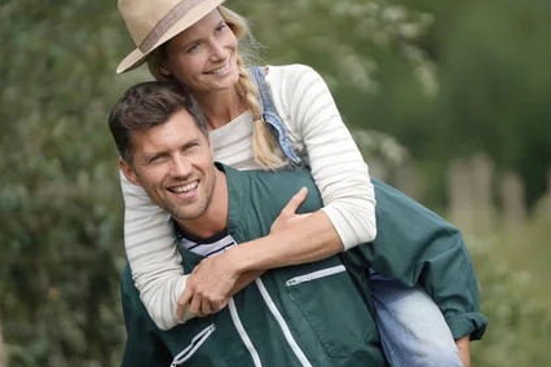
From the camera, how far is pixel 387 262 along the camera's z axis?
18.3 ft

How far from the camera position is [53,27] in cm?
886

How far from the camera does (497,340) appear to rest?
10819mm

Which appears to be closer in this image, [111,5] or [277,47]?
[111,5]

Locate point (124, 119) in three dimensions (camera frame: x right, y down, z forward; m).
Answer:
(-0.34, -0.14, 5.53)

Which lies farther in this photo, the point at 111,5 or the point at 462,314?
the point at 111,5

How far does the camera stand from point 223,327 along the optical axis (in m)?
5.69

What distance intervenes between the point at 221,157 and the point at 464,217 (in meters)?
18.6

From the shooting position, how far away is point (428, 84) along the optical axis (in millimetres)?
10103

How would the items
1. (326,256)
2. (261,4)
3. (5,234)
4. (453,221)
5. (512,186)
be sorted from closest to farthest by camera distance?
1. (326,256)
2. (5,234)
3. (261,4)
4. (453,221)
5. (512,186)

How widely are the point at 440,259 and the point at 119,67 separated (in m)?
0.92

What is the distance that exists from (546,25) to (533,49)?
2.11 ft

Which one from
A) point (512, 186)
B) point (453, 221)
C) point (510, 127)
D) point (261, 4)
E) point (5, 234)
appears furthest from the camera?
point (510, 127)

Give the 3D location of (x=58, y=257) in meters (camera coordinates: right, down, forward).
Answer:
(-0.79, 0.27, 9.05)

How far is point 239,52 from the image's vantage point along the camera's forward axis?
6.38 metres

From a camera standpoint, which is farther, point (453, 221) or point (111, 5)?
point (453, 221)

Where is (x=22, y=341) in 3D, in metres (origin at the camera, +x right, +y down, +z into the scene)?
(-0.96, 0.60, 9.45)

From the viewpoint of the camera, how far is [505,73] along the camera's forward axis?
33.7 metres

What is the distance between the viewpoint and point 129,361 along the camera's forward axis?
20.0 ft

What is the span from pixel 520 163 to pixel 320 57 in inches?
569

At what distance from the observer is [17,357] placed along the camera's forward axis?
934cm

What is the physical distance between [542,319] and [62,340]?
6.84 feet

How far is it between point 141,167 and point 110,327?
3.89 m
